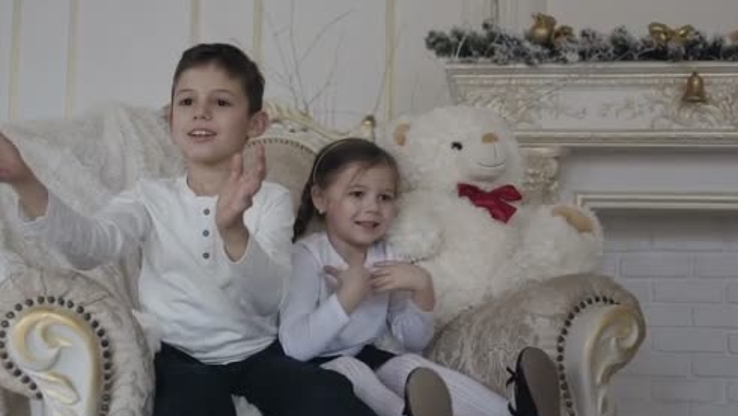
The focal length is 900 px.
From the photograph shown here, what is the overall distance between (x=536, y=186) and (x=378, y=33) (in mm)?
807

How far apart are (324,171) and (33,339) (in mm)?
734

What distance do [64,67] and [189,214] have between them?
1.78 meters

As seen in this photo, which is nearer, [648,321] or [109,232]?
[109,232]

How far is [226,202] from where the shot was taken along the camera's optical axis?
1.22 meters

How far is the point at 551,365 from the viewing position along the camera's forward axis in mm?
1403

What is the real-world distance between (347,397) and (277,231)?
0.31 meters

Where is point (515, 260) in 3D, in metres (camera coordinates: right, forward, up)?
(0.29, 1.81, -0.10)

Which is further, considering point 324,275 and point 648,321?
point 648,321

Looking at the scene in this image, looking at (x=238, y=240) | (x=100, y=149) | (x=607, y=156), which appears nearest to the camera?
(x=238, y=240)

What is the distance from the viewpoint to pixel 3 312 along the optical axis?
47.3 inches

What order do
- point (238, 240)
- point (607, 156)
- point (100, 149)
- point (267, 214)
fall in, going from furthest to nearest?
1. point (607, 156)
2. point (100, 149)
3. point (267, 214)
4. point (238, 240)

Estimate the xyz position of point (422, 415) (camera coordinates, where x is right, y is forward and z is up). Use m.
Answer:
(0.07, 1.26, -0.29)

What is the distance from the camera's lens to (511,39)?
245 cm

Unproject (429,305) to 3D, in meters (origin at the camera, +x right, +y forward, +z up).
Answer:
(0.11, 1.68, -0.18)

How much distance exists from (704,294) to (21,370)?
7.32 ft

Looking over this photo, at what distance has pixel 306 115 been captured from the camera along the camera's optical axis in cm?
228

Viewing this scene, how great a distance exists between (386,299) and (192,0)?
5.54ft

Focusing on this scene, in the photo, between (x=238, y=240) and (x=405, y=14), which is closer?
(x=238, y=240)

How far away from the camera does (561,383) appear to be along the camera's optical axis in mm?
1455

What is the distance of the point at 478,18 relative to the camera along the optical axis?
2.89m

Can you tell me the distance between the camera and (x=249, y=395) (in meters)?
1.43

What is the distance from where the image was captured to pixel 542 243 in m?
1.78
